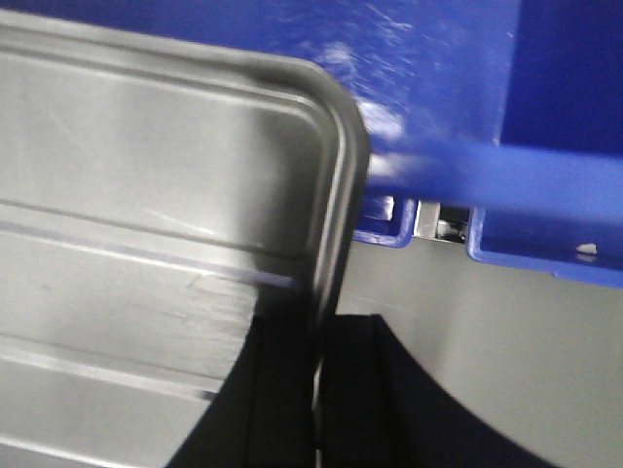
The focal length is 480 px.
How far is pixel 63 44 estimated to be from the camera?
10.8cm

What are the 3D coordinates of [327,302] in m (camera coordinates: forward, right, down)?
(0.106, 0.004, 0.019)

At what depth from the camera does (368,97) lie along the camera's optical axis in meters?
0.269

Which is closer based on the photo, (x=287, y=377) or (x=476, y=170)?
(x=287, y=377)

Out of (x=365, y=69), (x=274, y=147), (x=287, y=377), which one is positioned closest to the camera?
(x=287, y=377)

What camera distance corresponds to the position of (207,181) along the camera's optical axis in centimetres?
11.6

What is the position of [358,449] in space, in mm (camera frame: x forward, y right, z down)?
(71, 7, 34)

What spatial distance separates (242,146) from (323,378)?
55 mm

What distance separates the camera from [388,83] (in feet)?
0.880

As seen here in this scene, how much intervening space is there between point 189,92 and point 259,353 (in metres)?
0.060

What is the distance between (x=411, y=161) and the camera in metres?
0.125

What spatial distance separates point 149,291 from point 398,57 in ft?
0.658

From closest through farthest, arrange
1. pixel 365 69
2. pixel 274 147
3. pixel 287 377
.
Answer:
pixel 287 377
pixel 274 147
pixel 365 69

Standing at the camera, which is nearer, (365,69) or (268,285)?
(268,285)

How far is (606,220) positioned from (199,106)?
0.106 m

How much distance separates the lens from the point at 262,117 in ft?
0.355

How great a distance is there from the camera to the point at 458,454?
0.061 m

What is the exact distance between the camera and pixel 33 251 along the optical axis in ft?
0.409

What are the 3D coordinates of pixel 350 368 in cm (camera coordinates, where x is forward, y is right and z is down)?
(8.9, 0.7, 2.8)

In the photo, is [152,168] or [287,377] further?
[152,168]

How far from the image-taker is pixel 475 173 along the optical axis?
12.4 centimetres

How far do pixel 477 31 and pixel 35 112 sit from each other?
23.3cm
